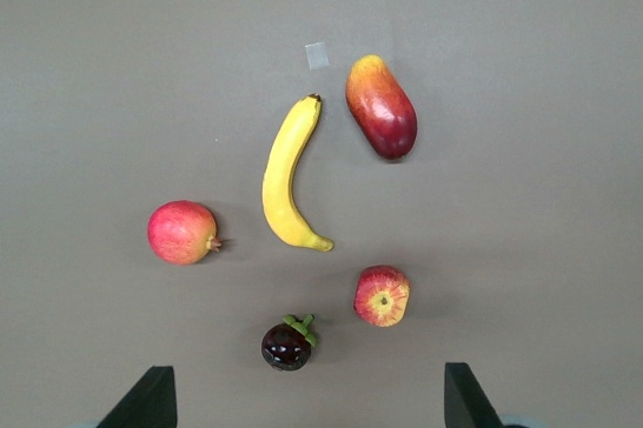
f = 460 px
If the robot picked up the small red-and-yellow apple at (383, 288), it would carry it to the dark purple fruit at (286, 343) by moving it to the left in the frame.
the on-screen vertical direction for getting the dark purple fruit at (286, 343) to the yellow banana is up
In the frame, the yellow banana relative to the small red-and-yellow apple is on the left.
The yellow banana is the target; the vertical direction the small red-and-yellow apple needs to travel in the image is up.
